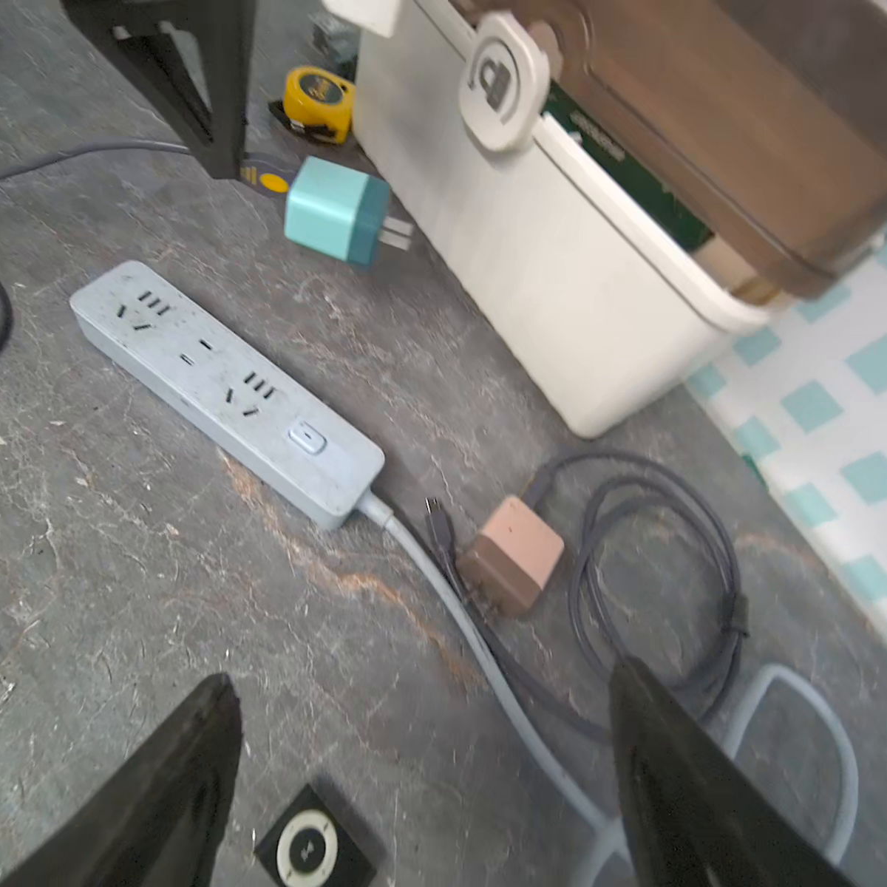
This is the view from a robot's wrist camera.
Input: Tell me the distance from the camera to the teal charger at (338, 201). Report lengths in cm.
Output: 23.4
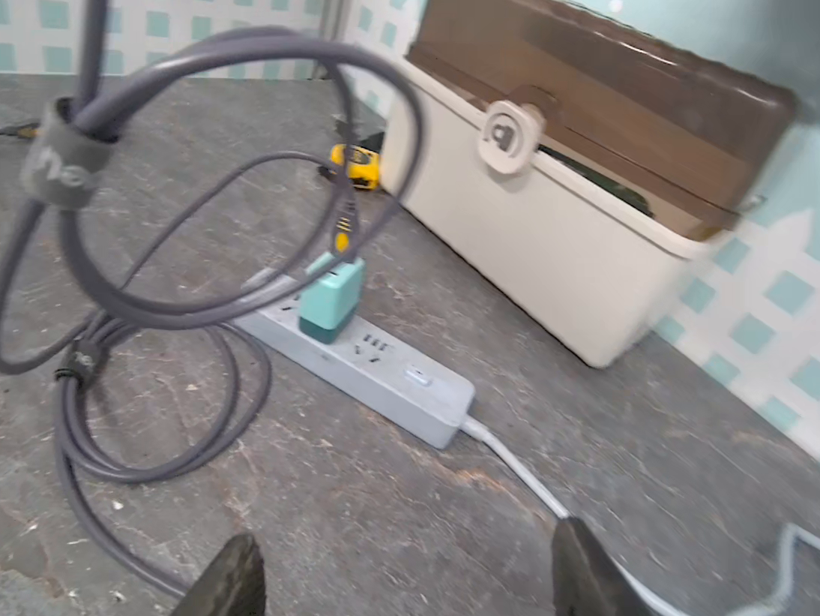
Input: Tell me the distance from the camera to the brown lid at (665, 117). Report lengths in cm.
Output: 34.6
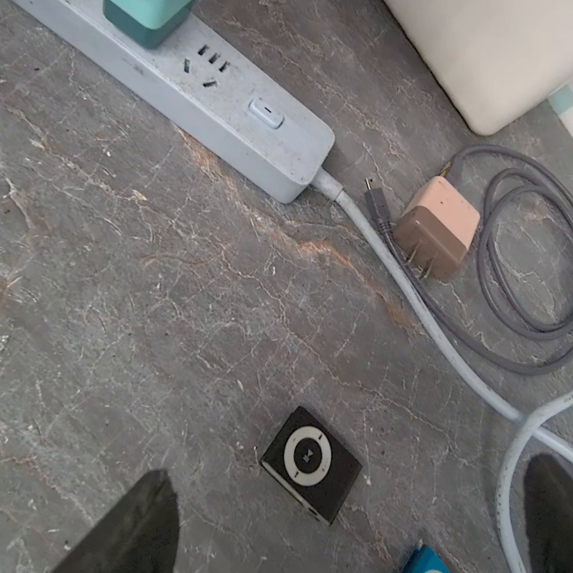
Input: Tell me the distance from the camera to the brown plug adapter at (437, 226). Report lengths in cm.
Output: 27.6
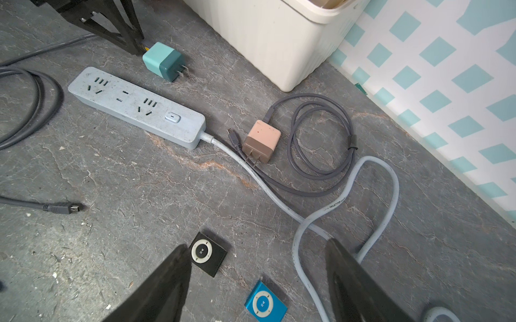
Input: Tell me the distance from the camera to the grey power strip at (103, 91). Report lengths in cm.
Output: 23.6
